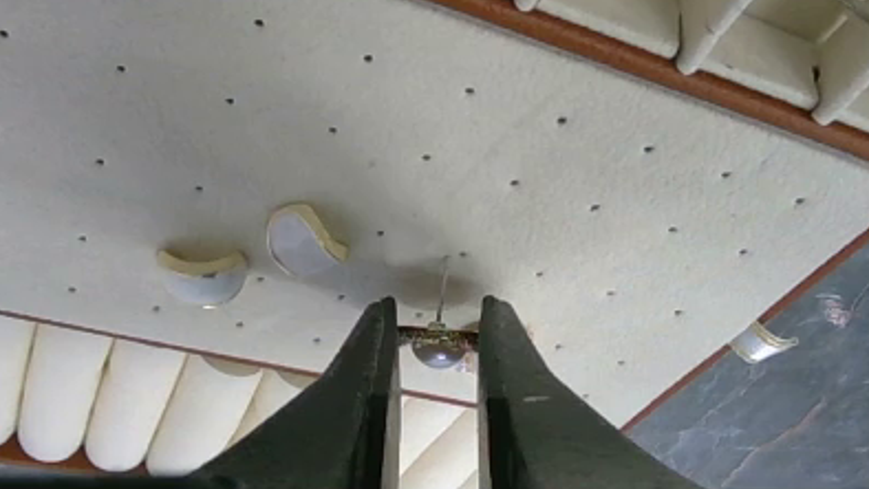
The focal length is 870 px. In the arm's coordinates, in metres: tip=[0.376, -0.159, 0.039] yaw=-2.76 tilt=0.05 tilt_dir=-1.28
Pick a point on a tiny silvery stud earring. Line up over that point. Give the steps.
Tiny silvery stud earring: at (440, 353)
Spot straight below the gripper: (442, 295)
Offset right in the image: about -0.001 m
Offset up in the image: about -0.007 m
Image right, in the arm's axes = (cos(yaw), sin(yaw)) = (cos(-2.76), sin(-2.76)) = (-0.928, -0.372)
Image up, in the arm's axes = (-sin(yaw), cos(yaw)) = (0.372, -0.928)
Move = offset right * image right + offset up * image up = -0.001 * (-0.928, -0.372) + (-0.007) * (0.372, -0.928) = (-0.002, 0.007) m
Goal = tip + move = (0.376, -0.159) + (-0.002, 0.007) = (0.374, -0.152) m
Length of the move = sqrt((-0.002)^2 + 0.007^2) = 0.007 m
Lined up before the move (within 0.02 m)? 0.007 < 0.02, so yes
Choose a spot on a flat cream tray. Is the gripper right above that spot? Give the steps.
Flat cream tray: at (395, 87)
Spot straight below the gripper: (442, 295)
Offset right in the image: about -0.005 m
Offset up in the image: about 0.046 m
Image right, in the arm's axes = (cos(yaw), sin(yaw)) = (cos(-2.76), sin(-2.76)) = (-0.928, -0.372)
Image up, in the arm's axes = (-sin(yaw), cos(yaw)) = (0.372, -0.928)
Move = offset right * image right + offset up * image up = -0.005 * (-0.928, -0.372) + 0.046 * (0.372, -0.928) = (0.022, -0.041) m
Goal = tip + move = (0.376, -0.159) + (0.022, -0.041) = (0.398, -0.200) m
Length of the move = sqrt(0.022^2 + (-0.041)^2) = 0.047 m
Lined up (within 0.02 m)? 0.047 >= 0.02, so no
